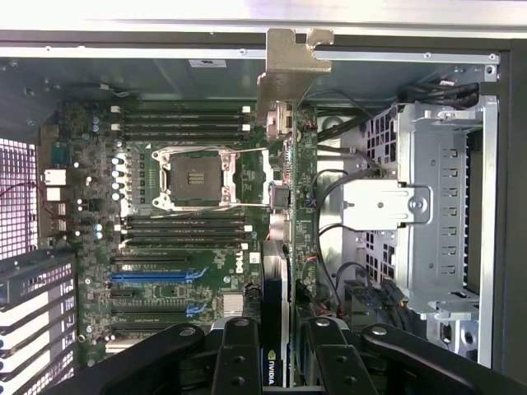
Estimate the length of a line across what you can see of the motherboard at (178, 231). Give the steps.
Actual span: about 29.7 cm
Endpoints: (54, 235), (311, 228)
Span in the image = sqrt((311 - 54)^2 + (235 - 228)^2) = 257 px
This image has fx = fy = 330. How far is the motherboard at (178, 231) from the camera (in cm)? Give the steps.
Distance = focal length * actual span / span in the image = 330 * 29.7 / 257 = 38.1 cm
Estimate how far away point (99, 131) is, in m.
0.38
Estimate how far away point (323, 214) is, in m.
0.40
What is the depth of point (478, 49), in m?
0.24
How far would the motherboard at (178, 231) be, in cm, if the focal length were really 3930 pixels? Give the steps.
Distance = focal length * actual span / span in the image = 3930 * 29.7 / 257 = 454.2 cm
